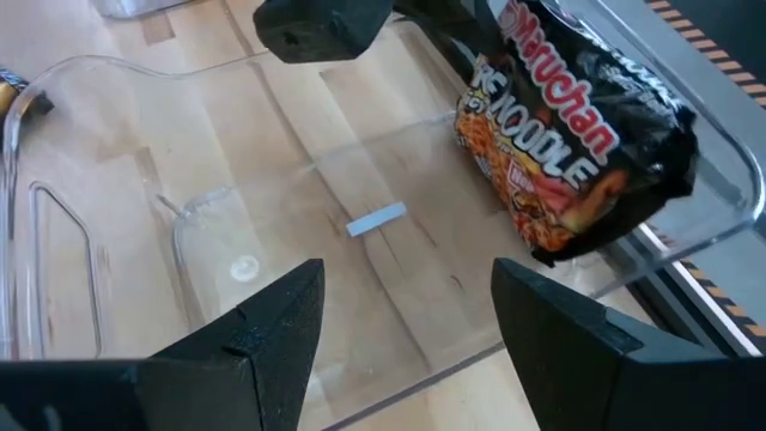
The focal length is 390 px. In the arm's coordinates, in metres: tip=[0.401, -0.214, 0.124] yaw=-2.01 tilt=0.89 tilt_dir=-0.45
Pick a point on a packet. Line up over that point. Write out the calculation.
Packet: at (572, 123)
Where the gripper would land: (394, 362)
Gap right in the picture ≈ 0.075 m
Gap up in the picture ≈ 0.082 m
Picture right, in the arm's axes = (cos(yaw), sin(yaw)) = (cos(-2.01), sin(-2.01)) = (-0.425, -0.905)
Picture up, in the arm's axes = (-sin(yaw), cos(yaw)) = (0.905, -0.425)
Move = gap right × picture right + gap up × picture up = 0.075 × (-0.425, -0.905) + 0.082 × (0.905, -0.425) = (0.042, -0.103) m
Goal = tip + move = (0.401, -0.214) + (0.042, -0.103) = (0.443, -0.317) m
Distance to move = √(0.042² + (-0.103)²) = 0.111 m
Already lined up (within 0.02 m)? 0.111 ≥ 0.02, so no
